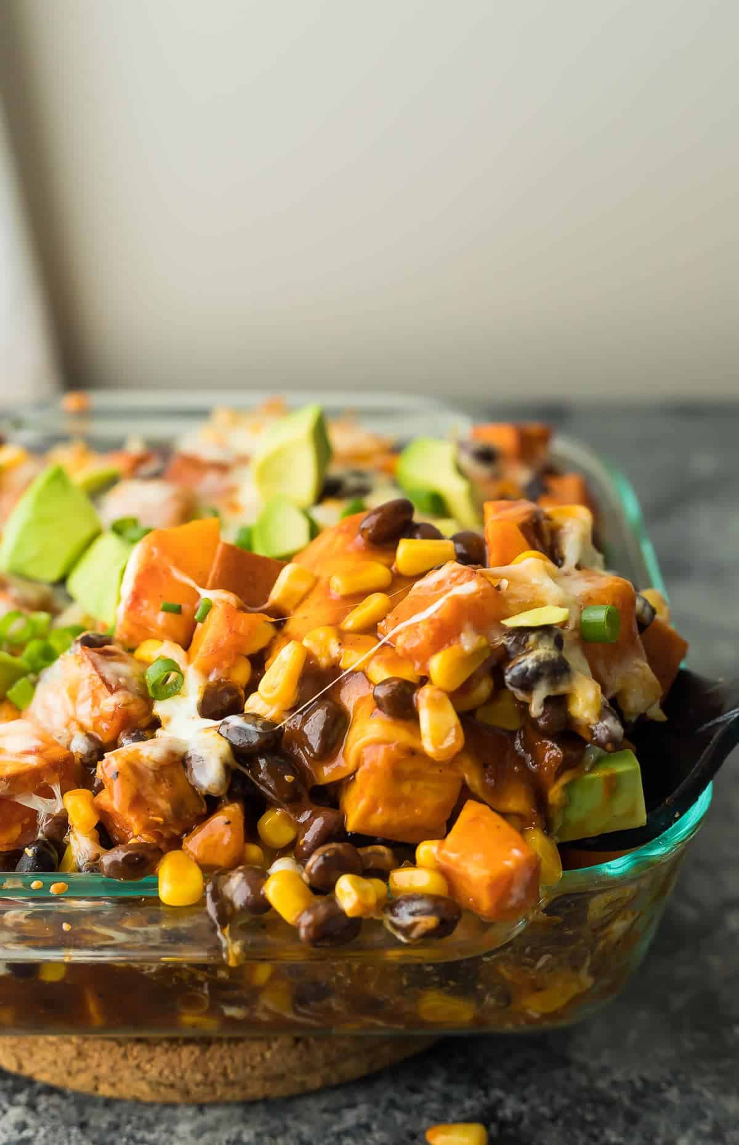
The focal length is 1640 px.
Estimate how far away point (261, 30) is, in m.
0.48
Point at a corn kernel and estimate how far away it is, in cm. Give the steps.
Pixel: (438, 724)
Edges: (427, 683), (447, 759)
Apparent size = sqrt((447 - 427)**2 + (759 - 683)**2) = 79 px
True size ~ 1.3 cm
Distance from the camera = focal length * true size / apparent size = 1640 * 1.3 / 79 = 27.0 cm
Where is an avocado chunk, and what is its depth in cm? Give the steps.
Pixel: (294, 457)
Edges: (279, 496), (311, 405)
Apparent size = sqrt((311 - 279)**2 + (496 - 405)**2) = 96 px
True size ~ 2.2 cm
Distance from the camera = focal length * true size / apparent size = 1640 * 2.2 / 96 = 37.6 cm
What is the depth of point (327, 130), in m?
0.51
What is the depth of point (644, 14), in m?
0.48
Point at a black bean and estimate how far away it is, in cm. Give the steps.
Pixel: (422, 916)
Edges: (385, 920), (460, 914)
Apparent size = sqrt((460 - 385)**2 + (920 - 914)**2) = 75 px
True size ~ 1.2 cm
Distance from the camera = focal length * true size / apparent size = 1640 * 1.2 / 75 = 26.2 cm
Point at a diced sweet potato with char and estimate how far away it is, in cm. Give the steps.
Pixel: (166, 582)
Edges: (132, 646), (205, 518)
Apparent size = sqrt((205 - 132)**2 + (646 - 518)**2) = 147 px
True size ~ 2.8 cm
Distance from the camera = focal length * true size / apparent size = 1640 * 2.8 / 147 = 31.2 cm
